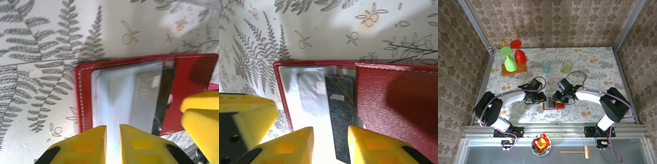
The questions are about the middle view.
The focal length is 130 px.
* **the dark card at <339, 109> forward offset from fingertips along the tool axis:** 2 cm
